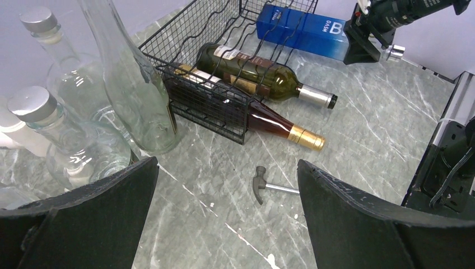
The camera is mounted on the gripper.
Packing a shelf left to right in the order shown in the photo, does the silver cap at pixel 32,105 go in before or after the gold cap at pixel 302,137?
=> Before.
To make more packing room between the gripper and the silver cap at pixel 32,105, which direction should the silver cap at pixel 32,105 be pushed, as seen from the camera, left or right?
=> Left.
